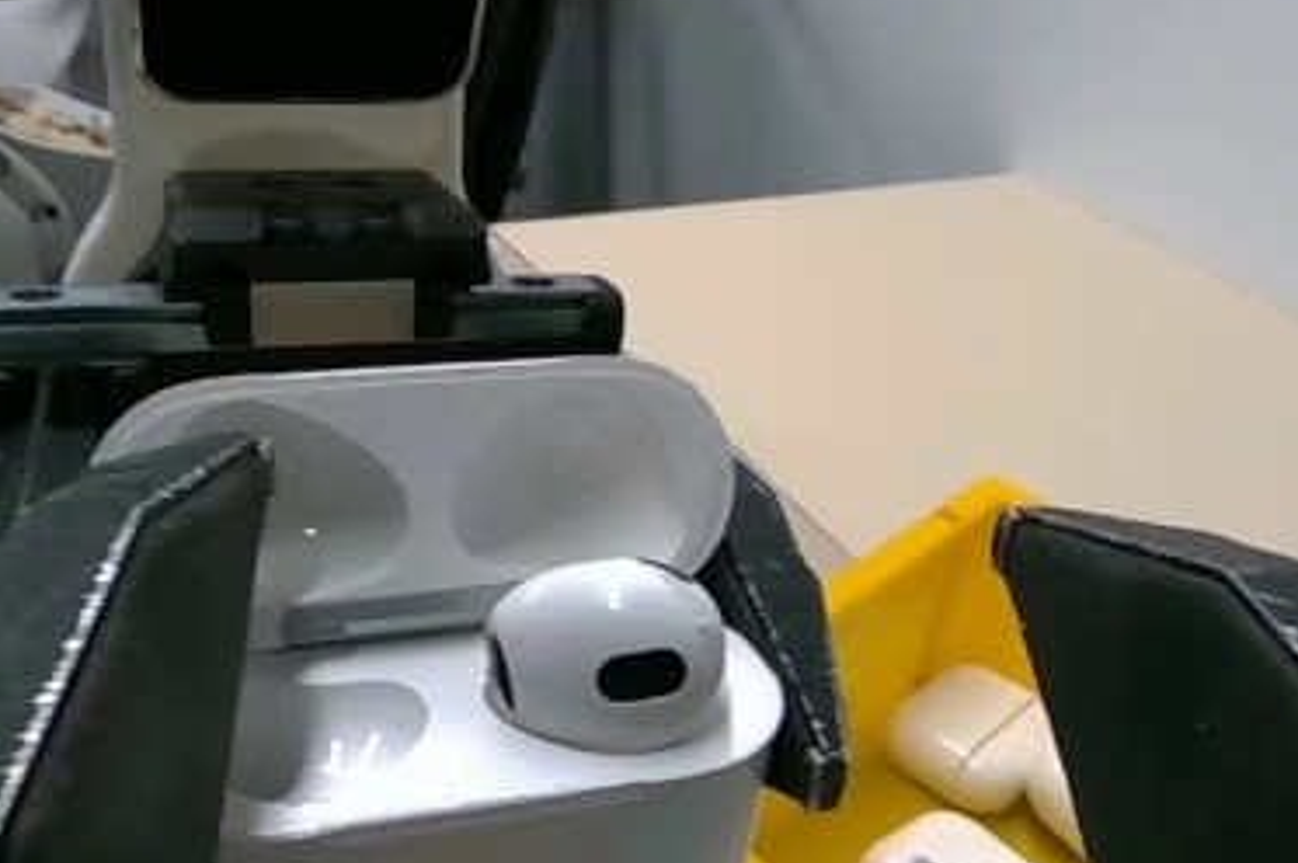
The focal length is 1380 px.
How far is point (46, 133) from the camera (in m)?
0.229
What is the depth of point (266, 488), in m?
0.097
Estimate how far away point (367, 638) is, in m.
0.124
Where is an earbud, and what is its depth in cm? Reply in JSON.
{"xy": [603, 652], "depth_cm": 11.0}
